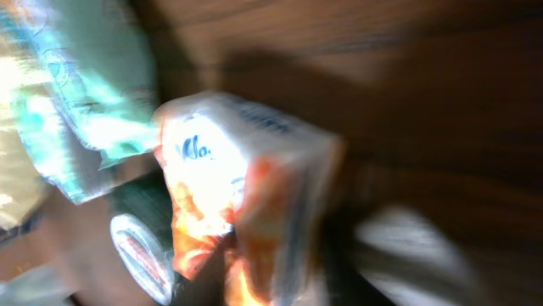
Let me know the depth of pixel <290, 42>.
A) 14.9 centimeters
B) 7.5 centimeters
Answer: B) 7.5 centimeters
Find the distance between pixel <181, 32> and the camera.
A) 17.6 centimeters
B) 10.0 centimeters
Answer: B) 10.0 centimeters
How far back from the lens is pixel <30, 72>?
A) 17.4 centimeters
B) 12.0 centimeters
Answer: A) 17.4 centimeters
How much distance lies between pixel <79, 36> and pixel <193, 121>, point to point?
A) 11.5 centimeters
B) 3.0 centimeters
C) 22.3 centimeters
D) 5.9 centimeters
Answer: D) 5.9 centimeters
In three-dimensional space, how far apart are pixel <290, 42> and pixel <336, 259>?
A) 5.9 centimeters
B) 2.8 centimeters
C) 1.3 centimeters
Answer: A) 5.9 centimeters
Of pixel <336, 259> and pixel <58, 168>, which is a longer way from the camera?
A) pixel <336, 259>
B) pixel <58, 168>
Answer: B) pixel <58, 168>
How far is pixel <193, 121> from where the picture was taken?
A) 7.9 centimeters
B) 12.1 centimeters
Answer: A) 7.9 centimeters
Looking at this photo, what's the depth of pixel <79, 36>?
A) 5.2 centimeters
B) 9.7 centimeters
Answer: B) 9.7 centimeters
